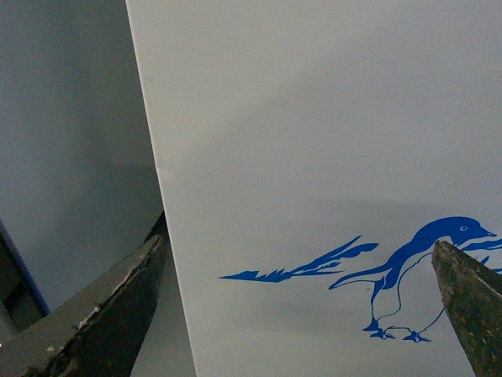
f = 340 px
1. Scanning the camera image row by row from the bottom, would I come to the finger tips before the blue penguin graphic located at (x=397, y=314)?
No.
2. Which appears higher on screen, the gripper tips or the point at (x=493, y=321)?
The gripper tips.
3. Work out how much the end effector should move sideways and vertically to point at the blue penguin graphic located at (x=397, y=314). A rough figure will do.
Right: 4 inches, down: 6 inches.
